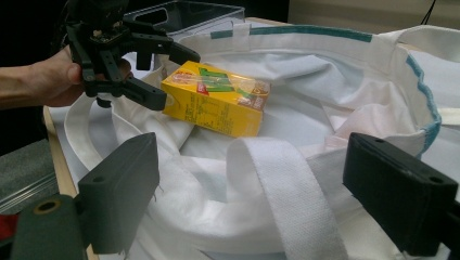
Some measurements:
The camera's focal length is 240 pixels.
Input: how big is the yellow drink carton lengthwise
Answer in centimeters. Digits only.
Output: 10.4
Input: Can you see whether the yellow drink carton or the white cloth tote bag is farther from the camera?
Output: yellow drink carton
